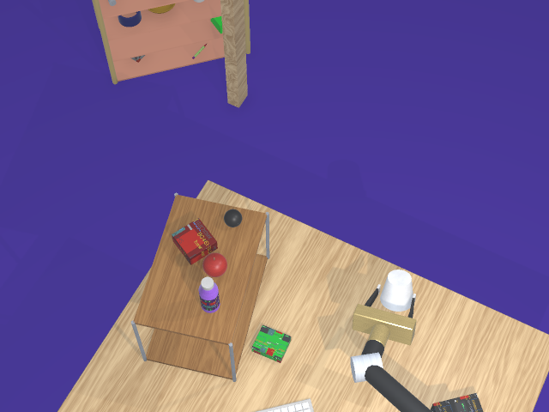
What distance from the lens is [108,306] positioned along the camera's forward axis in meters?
3.566

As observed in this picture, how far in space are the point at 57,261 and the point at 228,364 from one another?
1.309 m

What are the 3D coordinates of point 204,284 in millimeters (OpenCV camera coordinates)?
(-166, 186, 2280)

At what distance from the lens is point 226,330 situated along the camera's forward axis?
235.8 centimetres

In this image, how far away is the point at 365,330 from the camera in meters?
2.378

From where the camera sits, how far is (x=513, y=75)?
4099 mm

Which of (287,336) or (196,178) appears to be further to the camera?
(196,178)

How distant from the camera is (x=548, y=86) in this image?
406.9cm

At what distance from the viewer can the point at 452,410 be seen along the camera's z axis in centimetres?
244.1

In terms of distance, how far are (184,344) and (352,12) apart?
7.085 feet

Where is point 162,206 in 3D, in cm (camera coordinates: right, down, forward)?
(-44.1, 0.2, 377.9)

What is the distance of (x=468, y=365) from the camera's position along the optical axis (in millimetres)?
2585

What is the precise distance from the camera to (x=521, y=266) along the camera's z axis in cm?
364.8

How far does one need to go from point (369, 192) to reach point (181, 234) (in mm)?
1501

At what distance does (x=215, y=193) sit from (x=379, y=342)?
2.586 ft

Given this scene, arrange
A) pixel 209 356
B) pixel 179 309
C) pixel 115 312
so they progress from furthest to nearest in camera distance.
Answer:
pixel 115 312
pixel 209 356
pixel 179 309

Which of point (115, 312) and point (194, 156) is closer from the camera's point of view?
point (115, 312)

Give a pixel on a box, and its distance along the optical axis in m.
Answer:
[271, 343], 2.587 m
